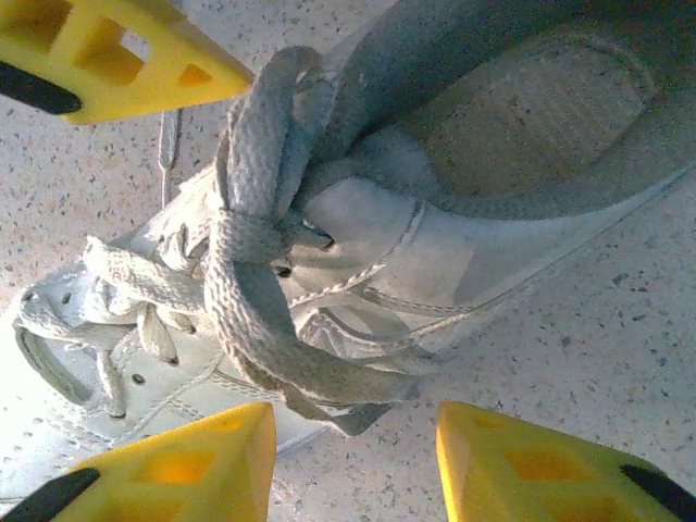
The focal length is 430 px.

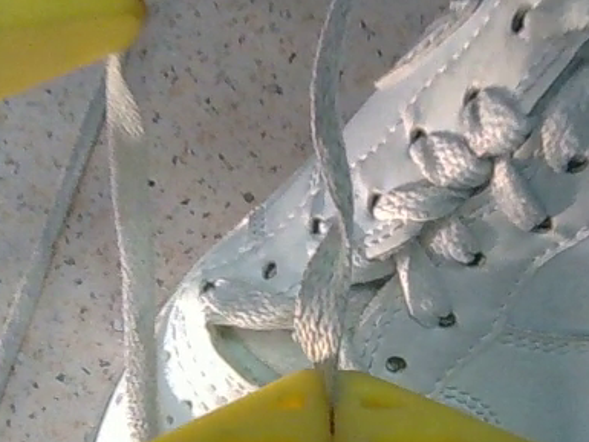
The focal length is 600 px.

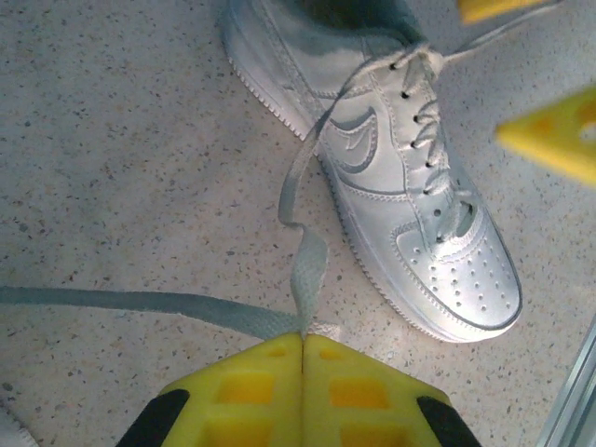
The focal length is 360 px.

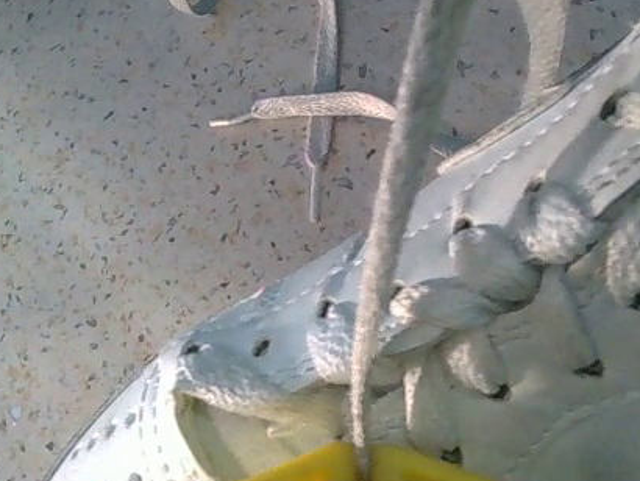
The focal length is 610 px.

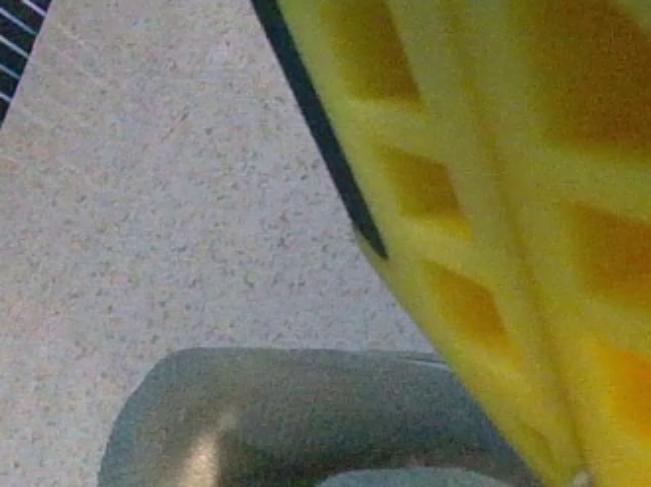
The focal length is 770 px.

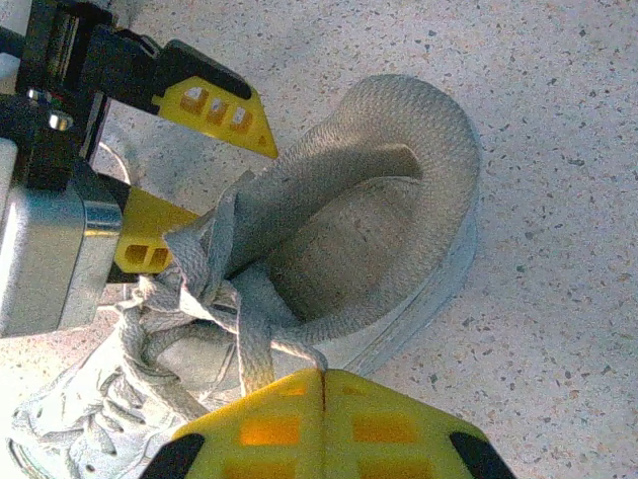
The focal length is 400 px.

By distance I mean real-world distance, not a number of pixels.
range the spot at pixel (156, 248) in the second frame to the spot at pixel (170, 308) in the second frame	75 millimeters.
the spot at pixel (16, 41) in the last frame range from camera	141 millimeters.
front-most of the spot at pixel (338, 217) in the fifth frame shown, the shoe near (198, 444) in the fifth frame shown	The shoe near (198, 444) in the fifth frame shown.
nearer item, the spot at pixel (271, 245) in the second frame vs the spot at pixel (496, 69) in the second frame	The spot at pixel (496, 69) in the second frame.
